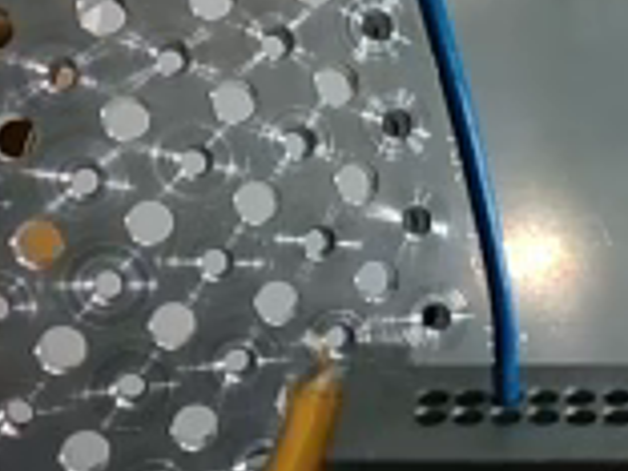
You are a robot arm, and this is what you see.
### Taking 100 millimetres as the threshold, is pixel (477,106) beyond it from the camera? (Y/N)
Y

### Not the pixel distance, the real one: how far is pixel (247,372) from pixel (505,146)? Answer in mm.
69 millimetres

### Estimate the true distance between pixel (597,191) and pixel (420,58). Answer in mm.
47 millimetres

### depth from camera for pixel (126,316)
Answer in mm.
238 millimetres

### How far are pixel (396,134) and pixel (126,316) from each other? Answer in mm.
63 millimetres

